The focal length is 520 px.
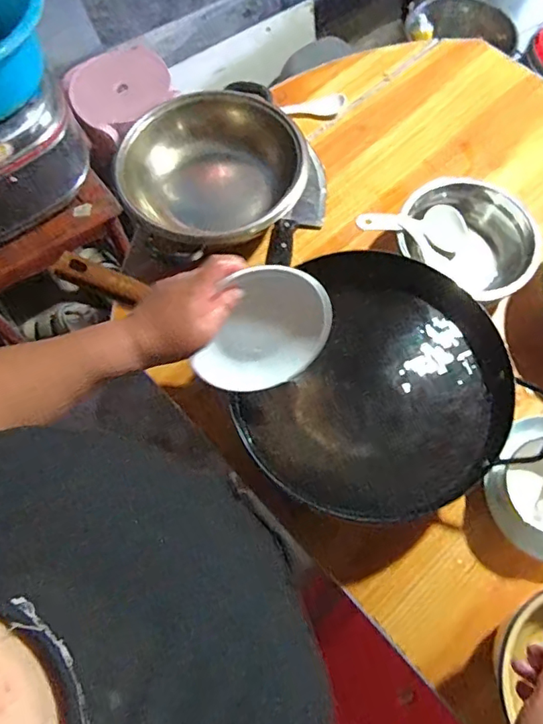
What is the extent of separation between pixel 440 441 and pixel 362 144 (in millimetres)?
527

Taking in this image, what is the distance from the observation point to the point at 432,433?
0.643m

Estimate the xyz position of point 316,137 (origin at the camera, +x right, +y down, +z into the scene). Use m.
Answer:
(0.077, -0.381, 0.883)

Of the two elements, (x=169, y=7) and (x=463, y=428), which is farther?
(x=169, y=7)

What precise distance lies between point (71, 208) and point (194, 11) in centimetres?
69.6

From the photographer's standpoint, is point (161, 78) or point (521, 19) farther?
point (521, 19)

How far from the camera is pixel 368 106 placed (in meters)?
0.902

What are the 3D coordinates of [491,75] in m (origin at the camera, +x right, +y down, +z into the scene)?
(0.392, -0.512, 0.931)

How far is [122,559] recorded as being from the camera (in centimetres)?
58.3

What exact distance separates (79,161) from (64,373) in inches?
34.27

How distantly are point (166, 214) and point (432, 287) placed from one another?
41.3 cm

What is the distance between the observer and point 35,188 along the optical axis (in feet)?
3.605

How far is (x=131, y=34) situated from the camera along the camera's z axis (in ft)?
4.550

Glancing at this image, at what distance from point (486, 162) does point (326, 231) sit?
1.001 feet

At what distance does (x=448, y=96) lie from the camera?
0.914 meters

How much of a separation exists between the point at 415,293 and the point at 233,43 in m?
1.283

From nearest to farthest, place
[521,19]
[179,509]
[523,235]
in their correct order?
[179,509] → [523,235] → [521,19]

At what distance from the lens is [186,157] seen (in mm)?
852

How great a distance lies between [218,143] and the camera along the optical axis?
826 mm

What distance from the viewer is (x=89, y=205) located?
1.183 meters

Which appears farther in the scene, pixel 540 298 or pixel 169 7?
pixel 169 7

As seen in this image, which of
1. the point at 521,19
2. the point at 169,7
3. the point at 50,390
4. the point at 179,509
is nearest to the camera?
the point at 50,390

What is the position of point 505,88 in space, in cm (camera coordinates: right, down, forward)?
(41.6, -48.7, 92.8)
